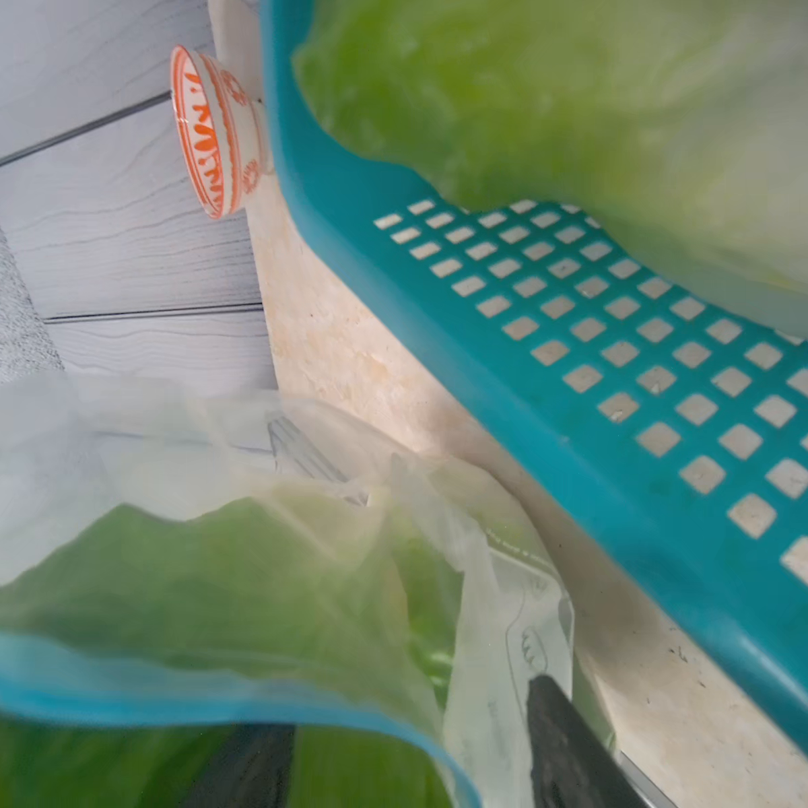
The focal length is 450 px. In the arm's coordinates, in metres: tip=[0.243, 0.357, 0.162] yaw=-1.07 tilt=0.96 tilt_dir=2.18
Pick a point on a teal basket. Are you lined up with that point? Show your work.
Teal basket: at (780, 444)
Where the gripper would land if lowered straight down: (737, 449)
Gap right in the picture ≈ 0.024 m
Gap up in the picture ≈ 0.039 m
Picture right, in the arm's axes = (cos(yaw), sin(yaw)) = (cos(-1.07), sin(-1.07)) = (0.480, -0.877)
Picture up, in the arm's axes = (-sin(yaw), cos(yaw)) = (0.877, 0.480)
Move = gap right × picture right + gap up × picture up = 0.024 × (0.480, -0.877) + 0.039 × (0.877, 0.480) = (0.046, -0.002) m
New position = tip + move = (0.243, 0.357) + (0.046, -0.002) = (0.289, 0.355) m
Length of the move = √(0.046² + (-0.002)²) = 0.046 m
Lined up (within 0.02 m)? 0.046 ≥ 0.02, so no
